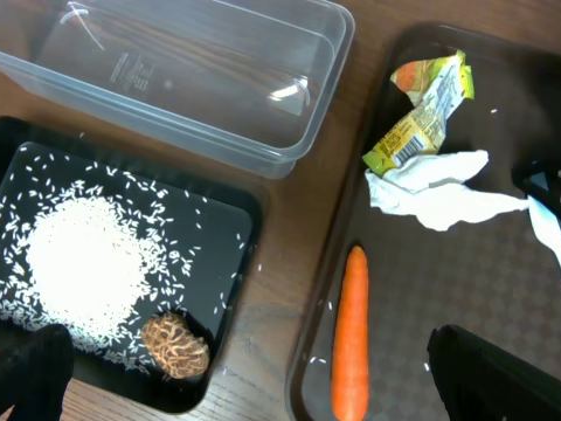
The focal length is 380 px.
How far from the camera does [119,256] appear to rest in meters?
0.34

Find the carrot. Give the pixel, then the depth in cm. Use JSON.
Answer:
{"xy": [351, 333], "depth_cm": 31.9}

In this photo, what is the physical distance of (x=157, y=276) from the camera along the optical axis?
1.109 feet

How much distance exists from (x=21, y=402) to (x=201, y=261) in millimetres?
269

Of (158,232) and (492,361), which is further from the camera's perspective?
(158,232)

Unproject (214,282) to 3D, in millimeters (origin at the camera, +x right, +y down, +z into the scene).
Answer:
(-60, 65, 340)

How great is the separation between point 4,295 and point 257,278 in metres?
0.23

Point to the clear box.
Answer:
[147, 70]

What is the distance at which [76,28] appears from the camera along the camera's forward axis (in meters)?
0.39

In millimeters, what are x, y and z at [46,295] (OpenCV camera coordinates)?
(-214, 77, 330)

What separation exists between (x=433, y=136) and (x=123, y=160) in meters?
0.29

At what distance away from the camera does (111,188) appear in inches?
13.89

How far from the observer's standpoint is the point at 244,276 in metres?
0.34

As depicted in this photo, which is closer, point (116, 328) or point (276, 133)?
point (116, 328)

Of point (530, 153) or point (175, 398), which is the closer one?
point (175, 398)

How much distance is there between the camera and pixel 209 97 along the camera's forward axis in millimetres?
375

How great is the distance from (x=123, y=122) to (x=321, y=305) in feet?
0.82

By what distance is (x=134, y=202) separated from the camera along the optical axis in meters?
0.35

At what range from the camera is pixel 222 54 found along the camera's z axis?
38.5 cm
